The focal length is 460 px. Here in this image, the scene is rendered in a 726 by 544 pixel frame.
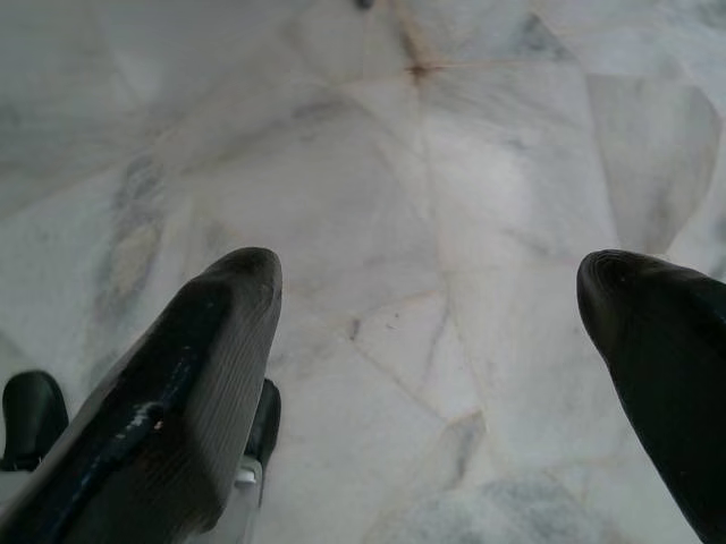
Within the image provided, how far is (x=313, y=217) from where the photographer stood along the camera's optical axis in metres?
0.712

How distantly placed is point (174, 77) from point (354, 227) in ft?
1.364

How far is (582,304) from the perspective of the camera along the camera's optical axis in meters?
0.099

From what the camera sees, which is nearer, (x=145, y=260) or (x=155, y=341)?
(x=155, y=341)

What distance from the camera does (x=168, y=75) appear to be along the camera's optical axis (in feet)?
2.595

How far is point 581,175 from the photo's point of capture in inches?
32.15

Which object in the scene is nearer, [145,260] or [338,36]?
[145,260]

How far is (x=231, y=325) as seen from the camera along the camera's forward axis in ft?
0.224

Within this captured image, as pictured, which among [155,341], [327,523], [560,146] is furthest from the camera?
[560,146]

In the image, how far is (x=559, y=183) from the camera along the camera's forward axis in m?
0.806

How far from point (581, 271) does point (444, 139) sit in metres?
0.730

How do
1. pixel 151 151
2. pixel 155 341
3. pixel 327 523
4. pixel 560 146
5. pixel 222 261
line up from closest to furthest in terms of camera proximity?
pixel 155 341 < pixel 222 261 < pixel 327 523 < pixel 151 151 < pixel 560 146

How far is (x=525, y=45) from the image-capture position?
85.3 cm

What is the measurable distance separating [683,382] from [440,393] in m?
0.636

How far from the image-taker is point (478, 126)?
80.9cm

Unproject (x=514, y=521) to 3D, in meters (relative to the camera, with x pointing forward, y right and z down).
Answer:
(0.655, 0.218, 0.365)

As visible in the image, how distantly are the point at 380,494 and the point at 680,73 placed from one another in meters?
0.924

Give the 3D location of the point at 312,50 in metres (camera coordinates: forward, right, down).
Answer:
(0.816, -0.089, -0.386)

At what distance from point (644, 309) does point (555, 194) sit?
791mm

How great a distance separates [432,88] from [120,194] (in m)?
0.546

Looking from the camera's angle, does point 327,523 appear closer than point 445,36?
Yes

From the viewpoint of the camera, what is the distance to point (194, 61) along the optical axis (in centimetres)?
80.7

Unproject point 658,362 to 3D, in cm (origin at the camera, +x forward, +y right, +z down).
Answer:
(7.3, 4.7, 1.5)
